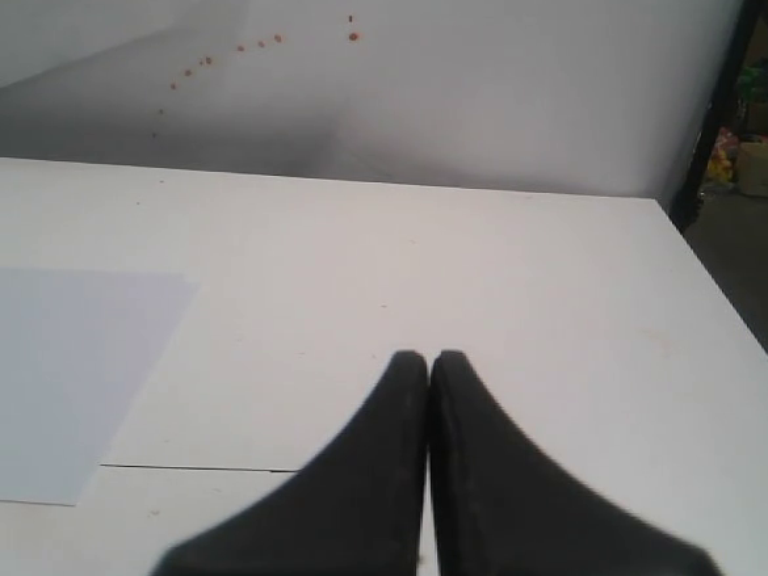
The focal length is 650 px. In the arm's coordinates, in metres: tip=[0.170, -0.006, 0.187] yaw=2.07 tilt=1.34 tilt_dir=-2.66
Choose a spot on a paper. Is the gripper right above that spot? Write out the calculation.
Paper: pixel (85, 335)
Where the gripper would land: below the image
Offset right in the image ~ -0.214 m
Offset up in the image ~ 0.269 m
Image right, in the arm's axes = (cos(yaw), sin(yaw)) = (cos(2.07), sin(2.07)) = (-0.479, 0.878)
Image up, in the arm's axes = (-sin(yaw), cos(yaw)) = (-0.878, -0.479)
Move = offset right * image right + offset up * image up = -0.214 * (-0.479, 0.878) + 0.269 * (-0.878, -0.479) = (-0.134, -0.317) m
Goal = tip + move = (0.170, -0.006) + (-0.134, -0.317) = (0.036, -0.323) m
Distance to move = sqrt((-0.134)**2 + (-0.317)**2) = 0.344 m
Lined up (within 0.02 m)? 0.344 >= 0.02, so no
